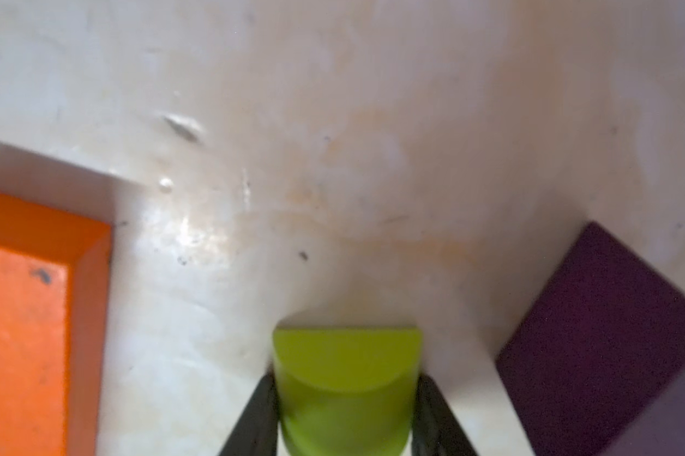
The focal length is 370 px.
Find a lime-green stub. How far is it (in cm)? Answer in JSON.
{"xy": [346, 397], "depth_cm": 8.0}
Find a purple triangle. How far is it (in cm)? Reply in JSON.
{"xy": [610, 369], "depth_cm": 6.7}
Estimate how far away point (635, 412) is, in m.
0.062
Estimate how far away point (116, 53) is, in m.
0.066
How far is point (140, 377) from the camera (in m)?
0.096
